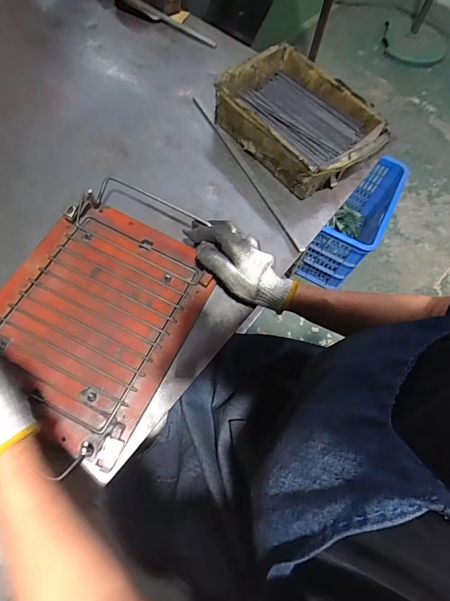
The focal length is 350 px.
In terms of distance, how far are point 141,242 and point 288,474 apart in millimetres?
372

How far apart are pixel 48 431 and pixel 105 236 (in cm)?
26.6

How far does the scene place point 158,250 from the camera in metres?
0.515

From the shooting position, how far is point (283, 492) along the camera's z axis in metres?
0.256

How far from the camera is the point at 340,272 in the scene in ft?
3.952

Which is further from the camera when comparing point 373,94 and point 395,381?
point 373,94

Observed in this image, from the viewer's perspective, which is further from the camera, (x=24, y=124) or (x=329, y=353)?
(x=24, y=124)

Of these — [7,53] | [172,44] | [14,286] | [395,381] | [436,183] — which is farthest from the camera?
[436,183]

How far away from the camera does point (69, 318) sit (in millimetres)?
465

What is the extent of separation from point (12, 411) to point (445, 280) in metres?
1.483

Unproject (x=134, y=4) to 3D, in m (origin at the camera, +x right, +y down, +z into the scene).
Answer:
(-0.195, -0.635, 0.762)

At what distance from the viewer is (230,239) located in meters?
0.464

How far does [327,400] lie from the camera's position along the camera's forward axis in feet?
0.971

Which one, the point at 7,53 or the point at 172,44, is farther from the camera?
the point at 172,44

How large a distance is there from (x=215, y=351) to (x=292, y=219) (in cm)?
24.5

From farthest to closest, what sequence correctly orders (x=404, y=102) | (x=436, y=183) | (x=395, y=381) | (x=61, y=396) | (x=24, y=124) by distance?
(x=404, y=102)
(x=436, y=183)
(x=24, y=124)
(x=61, y=396)
(x=395, y=381)

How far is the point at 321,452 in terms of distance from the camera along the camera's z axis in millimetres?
253

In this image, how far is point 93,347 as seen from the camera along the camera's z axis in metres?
0.452

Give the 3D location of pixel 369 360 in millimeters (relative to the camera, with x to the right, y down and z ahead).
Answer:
(124, 51, 306)

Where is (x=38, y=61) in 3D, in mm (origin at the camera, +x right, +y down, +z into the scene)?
(-345, -442, 656)

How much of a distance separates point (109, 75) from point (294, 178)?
1.403 ft

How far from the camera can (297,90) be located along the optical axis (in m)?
0.634

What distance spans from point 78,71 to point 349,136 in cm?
51.0
